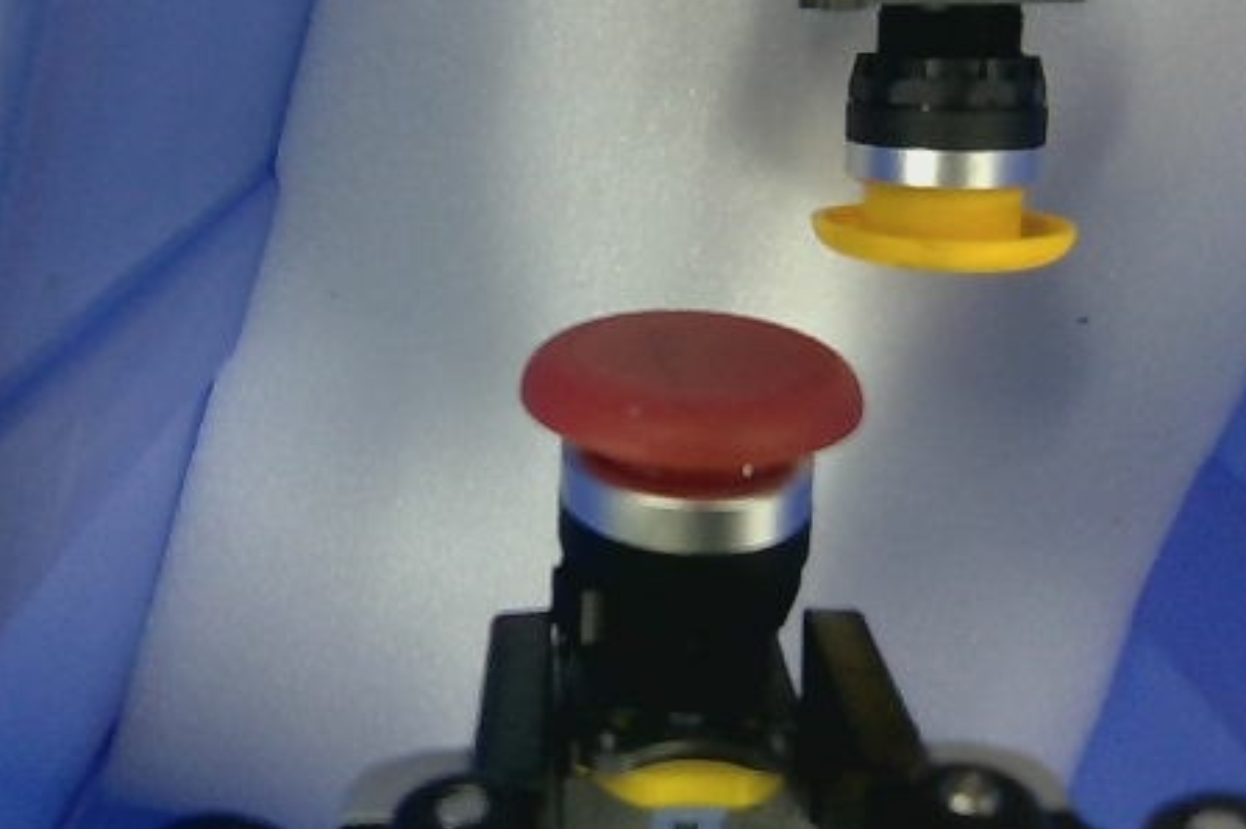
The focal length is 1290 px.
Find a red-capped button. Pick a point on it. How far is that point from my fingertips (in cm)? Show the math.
Where the fingertips would meet: at (676, 688), depth ≈ 16.0 cm
Red-capped button: at (696, 401), depth ≈ 14.0 cm
Forward = object depth - fingertip depth = 14.0 - 16.0 = -2.0 cm
Right of the fingertips ≈ 0.1 cm
Down from the fingertips ≈ -3.8 cm
Straight-line distance = √(forward² + right² + down²) = √((-2.0)² + 0.1² + (-3.8)²) = 4.3 cm
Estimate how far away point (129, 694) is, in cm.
23.9
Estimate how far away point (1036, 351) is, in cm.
22.6
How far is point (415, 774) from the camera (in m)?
0.130
